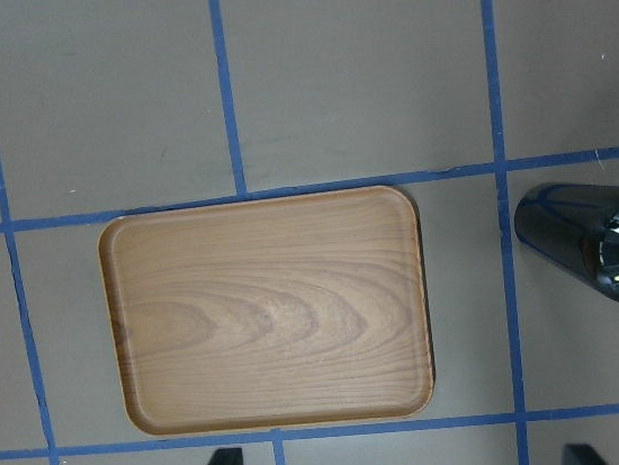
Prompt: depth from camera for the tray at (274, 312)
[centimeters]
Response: 51.0 centimeters.

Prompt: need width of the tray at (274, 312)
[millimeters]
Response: 312 millimeters, roughly.

